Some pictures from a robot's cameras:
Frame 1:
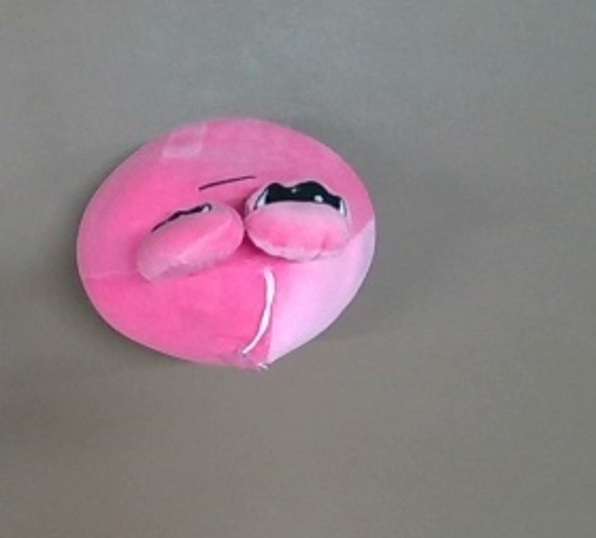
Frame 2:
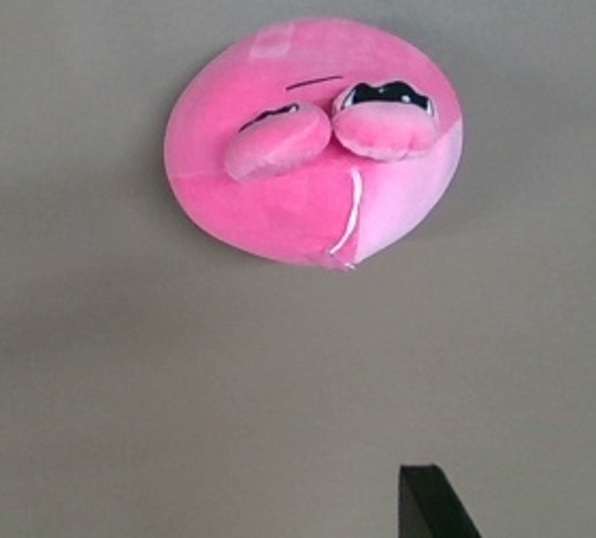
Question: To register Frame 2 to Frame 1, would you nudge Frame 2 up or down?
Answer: Down

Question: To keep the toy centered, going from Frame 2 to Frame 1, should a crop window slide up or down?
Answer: Down

